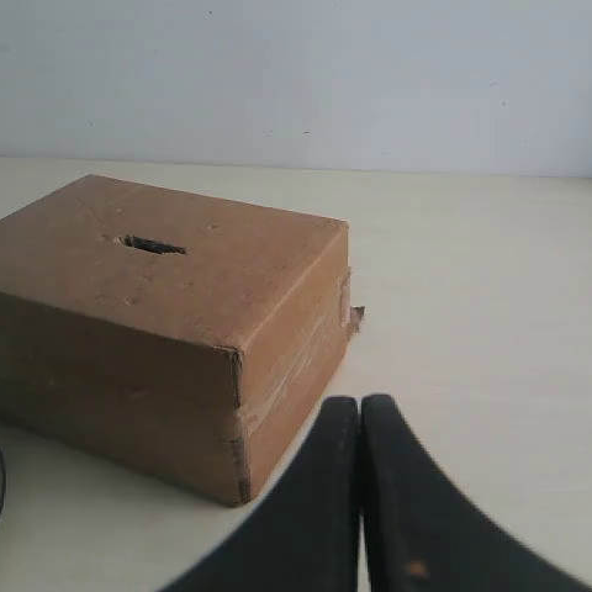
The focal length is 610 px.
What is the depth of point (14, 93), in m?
0.691
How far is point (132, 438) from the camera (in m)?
0.320
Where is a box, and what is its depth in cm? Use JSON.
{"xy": [143, 320], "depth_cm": 27.5}
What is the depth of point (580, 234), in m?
0.558
